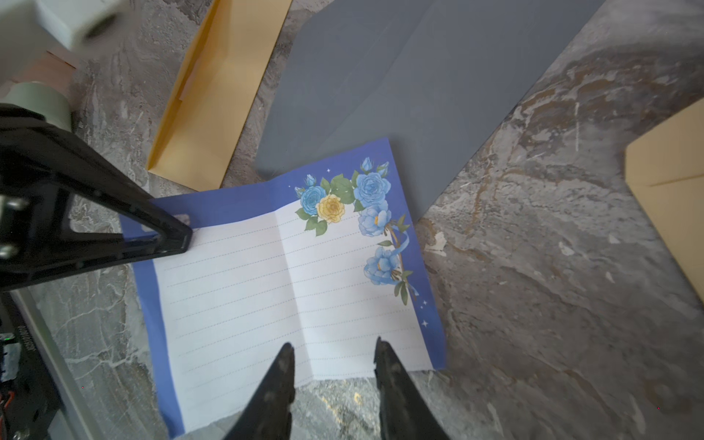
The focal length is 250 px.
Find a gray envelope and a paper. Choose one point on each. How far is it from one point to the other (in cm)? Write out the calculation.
Gray envelope: at (416, 72), depth ≈ 17.4 cm
Paper: at (299, 263), depth ≈ 17.1 cm
Difference across the image ≈ 15.0 cm
Depth difference = 17.4 − 17.1 = 0.3 cm
Straight-line distance = √(difference across the image² + depth difference²) = √(15.0² + 0.3²) = 15.0 cm
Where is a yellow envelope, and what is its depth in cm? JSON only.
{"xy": [228, 54], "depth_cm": 25.2}
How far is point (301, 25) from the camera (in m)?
0.225
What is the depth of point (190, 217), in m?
0.154
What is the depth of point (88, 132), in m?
0.331
